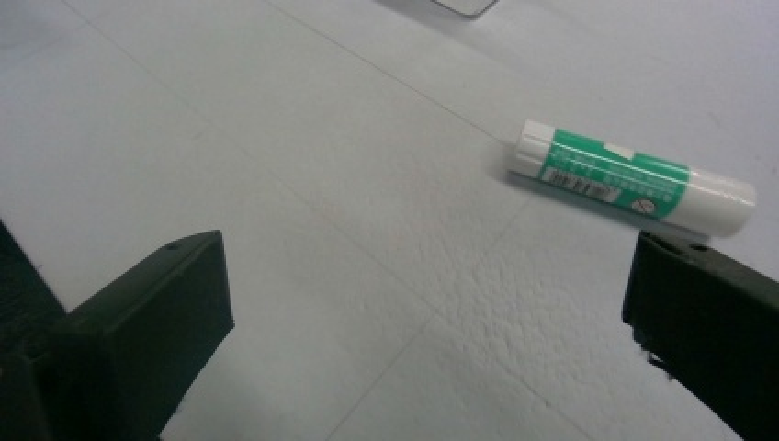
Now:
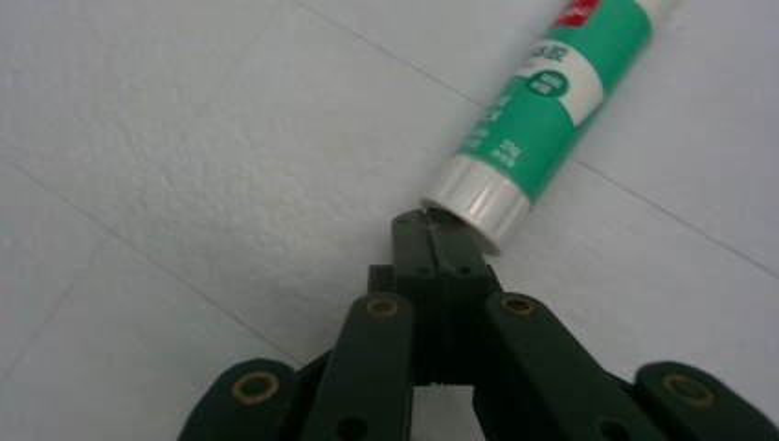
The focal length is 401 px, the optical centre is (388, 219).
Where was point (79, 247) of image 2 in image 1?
[412, 318]
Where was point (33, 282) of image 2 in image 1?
[379, 338]
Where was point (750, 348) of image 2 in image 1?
out of view
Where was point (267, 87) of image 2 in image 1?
[543, 228]
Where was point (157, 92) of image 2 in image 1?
[467, 221]
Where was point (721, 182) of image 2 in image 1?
out of view
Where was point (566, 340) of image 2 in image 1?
on the gripper
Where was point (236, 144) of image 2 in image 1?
[524, 262]
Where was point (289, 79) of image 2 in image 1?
[558, 225]
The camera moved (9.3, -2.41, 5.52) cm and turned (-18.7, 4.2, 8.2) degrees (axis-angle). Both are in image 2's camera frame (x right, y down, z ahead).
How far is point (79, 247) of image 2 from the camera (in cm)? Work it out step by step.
Match in image 1: (412, 318)
Lens distortion: small
Without the rotation = (412, 318) rotated by (18.7, -4.2, -8.2) degrees = (386, 183)
Disparity in x = 386 - 79 = 307 px
Pixels from centre = 386 - 388 = -2 px
Depth = (focal length * move right - pixels from centre * move ahead) / disparity = (401 * 9.3 - (-2) * 5.52) / 307 = (3729.3 - (-11.04)) / 307 = 3740.34 / 307 = 12.2 cm
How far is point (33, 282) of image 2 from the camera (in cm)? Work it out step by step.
Match in image 1: (379, 338)
Lens distortion: small
Without the rotation = (379, 338) rotated by (18.7, -4.2, -8.2) degrees = (358, 206)
Disparity in x = 358 - 33 = 325 px
Pixels from centre = 358 - 388 = -30 px
Depth = (focal length * move right - pixels from centre * move ahead) / disparity = (401 * 9.3 - (-30) * 5.52) / 325 = (3729.3 - (-165.6)) / 325 = 3894.9 / 325 = 12.0 cm
